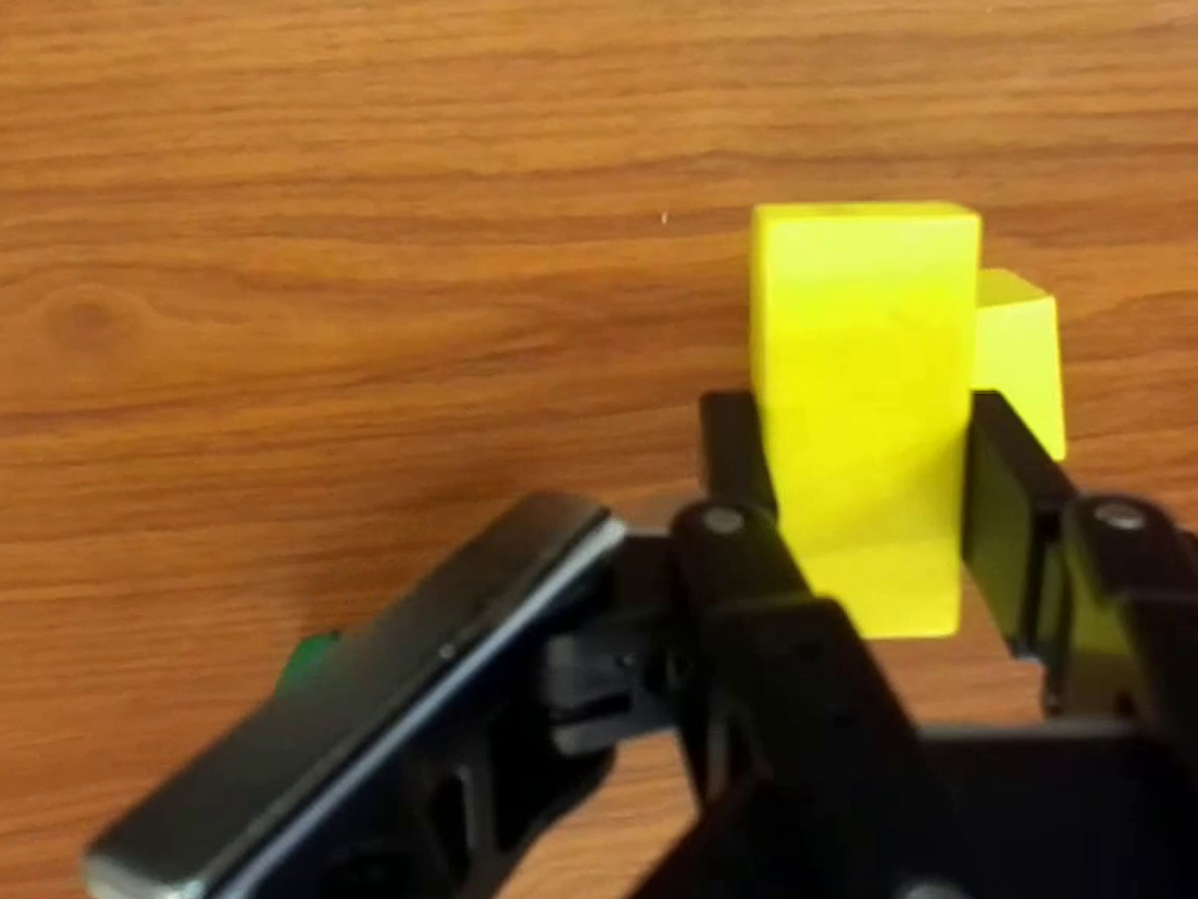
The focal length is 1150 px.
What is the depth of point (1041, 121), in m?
0.29
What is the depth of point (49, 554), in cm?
29.7
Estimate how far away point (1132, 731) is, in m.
0.10
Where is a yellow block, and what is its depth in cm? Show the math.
Position in the image: (866, 267)
Edge pixels: (761, 416), (966, 421)
Apparent size = sqrt((966 - 761)^2 + (421 - 416)^2) = 205 px
Real size ≈ 2.9 cm
Depth = focal length * real size / apparent size = 1150 * 2.9 / 205 = 16.3 cm
